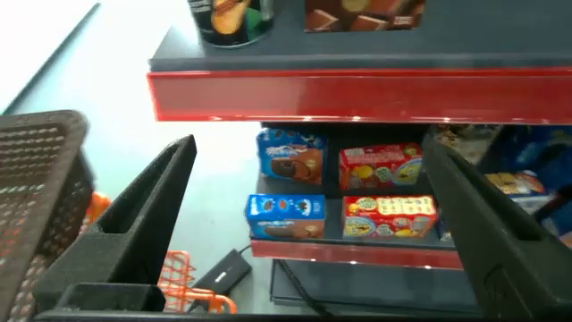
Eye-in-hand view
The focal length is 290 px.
Operator: Which is the far one, point (38,122) or point (511,283)? Reply in plain English.
Robot: Point (38,122) lies farther out.
Operator: whats closer to the camera point (470,36) or point (144,154)
Reply in plain English.
Robot: Point (470,36) is closer to the camera.
Operator: Give me the range from the camera to point (311,240). Reply in plain English.
Robot: Roughly 21.1 in from the viewpoint.
